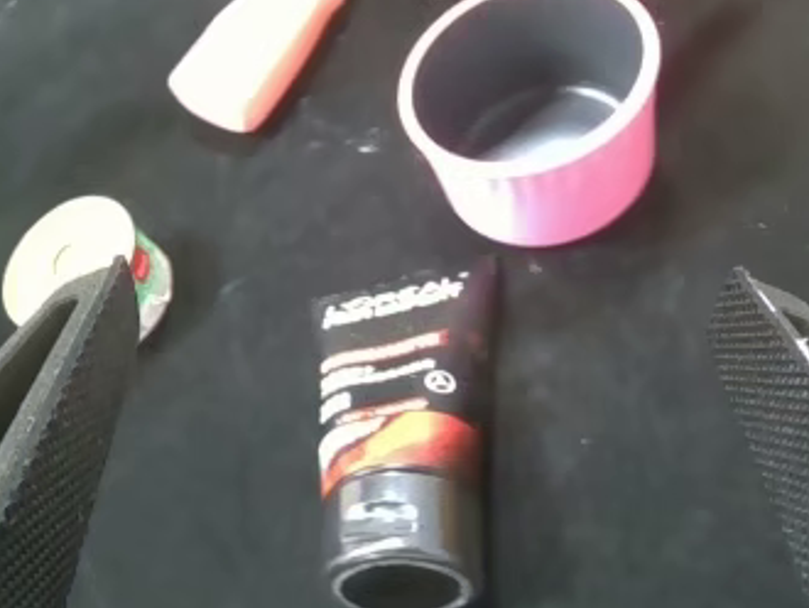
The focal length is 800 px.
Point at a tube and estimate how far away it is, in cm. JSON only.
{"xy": [400, 332], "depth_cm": 28.5}
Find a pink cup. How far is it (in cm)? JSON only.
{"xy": [530, 69], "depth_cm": 32.5}
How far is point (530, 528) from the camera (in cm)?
25.9
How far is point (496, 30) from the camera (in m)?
0.306
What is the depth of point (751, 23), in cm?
31.0
